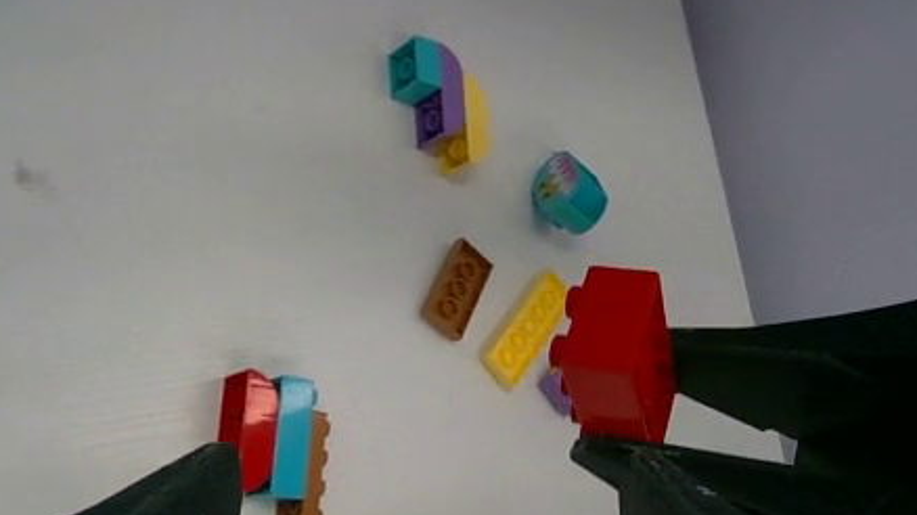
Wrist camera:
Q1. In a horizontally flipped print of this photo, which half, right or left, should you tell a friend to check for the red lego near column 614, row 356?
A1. Left

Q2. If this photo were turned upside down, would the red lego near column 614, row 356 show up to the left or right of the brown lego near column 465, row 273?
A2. Left

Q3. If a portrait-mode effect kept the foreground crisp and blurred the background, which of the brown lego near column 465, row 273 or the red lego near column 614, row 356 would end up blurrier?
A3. The brown lego

